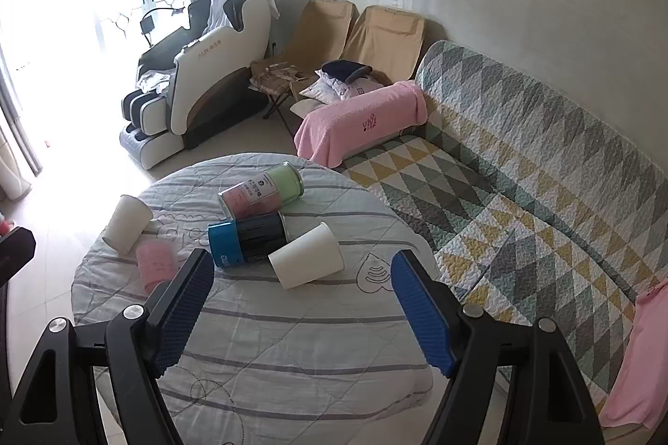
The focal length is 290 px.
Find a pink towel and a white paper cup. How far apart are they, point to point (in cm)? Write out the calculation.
Pink towel: pixel (333, 130), depth ≈ 100.8 cm
White paper cup: pixel (312, 257), depth ≈ 35.5 cm
Offset across the image ≈ 28.9 cm
Depth offset = 100.8 - 35.5 = 65.3 cm
Straight-line distance = sqrt(offset across the image^2 + depth offset^2) = sqrt(28.9^2 + 65.3^2) = 71.4 cm
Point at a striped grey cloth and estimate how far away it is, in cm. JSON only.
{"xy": [281, 375], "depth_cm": 28.3}
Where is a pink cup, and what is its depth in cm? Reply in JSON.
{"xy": [156, 255], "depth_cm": 36.0}
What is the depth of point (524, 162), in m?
0.877
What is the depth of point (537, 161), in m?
0.829
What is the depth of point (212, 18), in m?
1.967
